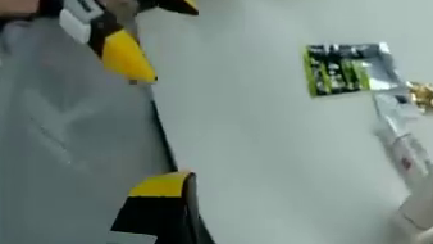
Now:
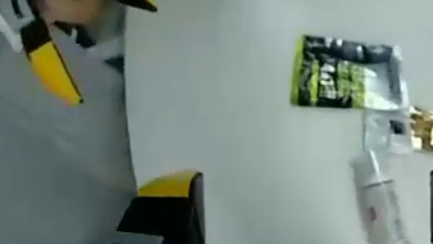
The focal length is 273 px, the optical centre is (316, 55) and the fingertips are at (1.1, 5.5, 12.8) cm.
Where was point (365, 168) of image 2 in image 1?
[387, 133]
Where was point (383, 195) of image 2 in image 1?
[406, 146]
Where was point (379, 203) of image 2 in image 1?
[407, 153]
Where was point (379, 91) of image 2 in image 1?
[378, 77]
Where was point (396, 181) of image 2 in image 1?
[415, 135]
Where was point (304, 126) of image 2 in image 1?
[323, 109]
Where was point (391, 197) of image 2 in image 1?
[415, 146]
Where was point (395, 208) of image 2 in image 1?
[422, 153]
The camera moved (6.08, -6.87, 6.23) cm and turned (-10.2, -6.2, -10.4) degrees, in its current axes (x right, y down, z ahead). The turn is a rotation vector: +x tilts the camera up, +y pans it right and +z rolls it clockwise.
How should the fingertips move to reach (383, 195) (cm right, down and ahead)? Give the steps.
In image 1: (406, 146)
Lens distortion: too large to triangulate
Depth by eye: about 24.7 cm
Right of the camera: about 6.9 cm
Down from the camera: about 14.4 cm
Offset = (right, down, depth) - fingertips = (6.9, 14.4, 24.7) - (1.1, 5.5, 12.8) = (5.8, 8.9, 11.9) cm
Would closing now pinch that exact spot? no
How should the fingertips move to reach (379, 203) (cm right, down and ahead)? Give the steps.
In image 1: (407, 153)
Lens distortion: too large to triangulate
Depth by eye: about 24.4 cm
Right of the camera: about 6.4 cm
Down from the camera: about 15.1 cm
Offset = (right, down, depth) - fingertips = (6.4, 15.1, 24.4) - (1.1, 5.5, 12.8) = (5.3, 9.6, 11.6) cm
Would closing now pinch that exact spot? no
